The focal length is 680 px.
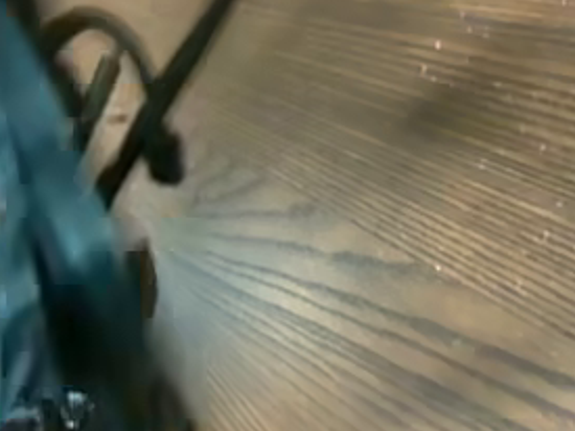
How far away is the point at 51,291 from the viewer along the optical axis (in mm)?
109

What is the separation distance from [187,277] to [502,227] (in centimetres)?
25.5

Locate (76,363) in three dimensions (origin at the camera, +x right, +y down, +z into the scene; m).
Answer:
(-0.035, 0.024, 0.117)

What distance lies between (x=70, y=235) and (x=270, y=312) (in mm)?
243

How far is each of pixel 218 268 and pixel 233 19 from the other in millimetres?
140

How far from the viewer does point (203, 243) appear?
16.17 inches

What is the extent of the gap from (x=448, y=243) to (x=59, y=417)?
0.172m

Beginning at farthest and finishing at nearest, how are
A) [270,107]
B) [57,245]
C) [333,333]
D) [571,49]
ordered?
1. [270,107]
2. [333,333]
3. [571,49]
4. [57,245]

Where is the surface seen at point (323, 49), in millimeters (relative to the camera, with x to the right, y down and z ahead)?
(16, -75, 302)

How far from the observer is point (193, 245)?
0.423 m

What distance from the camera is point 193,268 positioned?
0.423 metres

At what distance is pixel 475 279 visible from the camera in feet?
0.745

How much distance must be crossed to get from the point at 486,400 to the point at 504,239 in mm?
54

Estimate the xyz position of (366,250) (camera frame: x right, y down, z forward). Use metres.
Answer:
(0.033, 0.014, 0.277)

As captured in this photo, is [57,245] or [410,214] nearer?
[57,245]

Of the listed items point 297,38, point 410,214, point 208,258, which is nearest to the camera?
point 410,214

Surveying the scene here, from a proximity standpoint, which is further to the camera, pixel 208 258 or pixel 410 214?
pixel 208 258

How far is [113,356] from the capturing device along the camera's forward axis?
0.385ft

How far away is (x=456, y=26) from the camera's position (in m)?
0.232

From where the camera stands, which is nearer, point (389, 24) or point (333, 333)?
point (389, 24)

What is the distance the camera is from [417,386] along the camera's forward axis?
25.3cm

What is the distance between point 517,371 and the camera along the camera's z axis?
212mm

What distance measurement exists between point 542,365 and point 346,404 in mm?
107
